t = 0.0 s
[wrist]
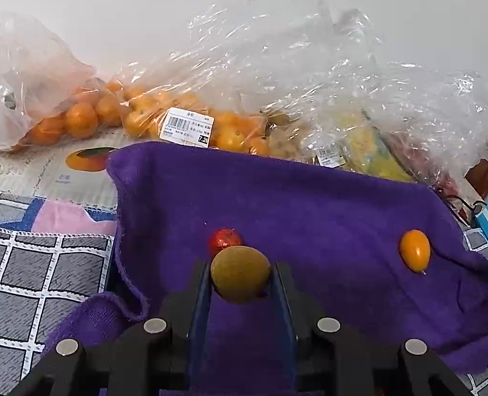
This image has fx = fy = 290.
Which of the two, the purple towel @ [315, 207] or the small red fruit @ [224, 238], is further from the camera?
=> The purple towel
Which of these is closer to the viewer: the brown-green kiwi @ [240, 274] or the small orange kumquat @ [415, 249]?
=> The brown-green kiwi
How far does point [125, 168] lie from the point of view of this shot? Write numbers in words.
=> Twenty-one centimetres
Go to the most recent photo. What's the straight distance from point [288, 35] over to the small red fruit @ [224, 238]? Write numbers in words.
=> Twenty-four centimetres
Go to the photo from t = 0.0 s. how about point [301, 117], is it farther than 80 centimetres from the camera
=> No
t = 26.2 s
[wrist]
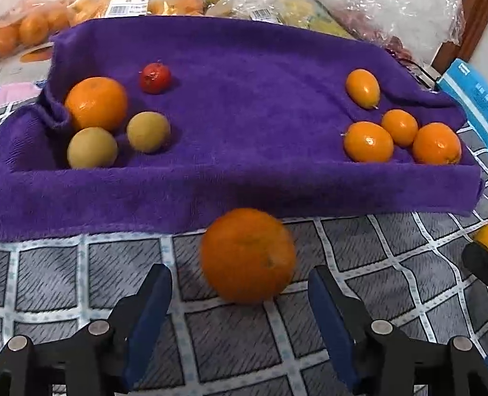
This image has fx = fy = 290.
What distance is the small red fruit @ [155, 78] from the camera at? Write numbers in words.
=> Nineteen centimetres
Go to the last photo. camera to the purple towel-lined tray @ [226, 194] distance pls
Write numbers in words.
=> Thirteen centimetres
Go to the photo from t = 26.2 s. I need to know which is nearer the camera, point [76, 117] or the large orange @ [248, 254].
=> The large orange @ [248, 254]
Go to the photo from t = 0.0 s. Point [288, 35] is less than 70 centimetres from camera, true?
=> Yes
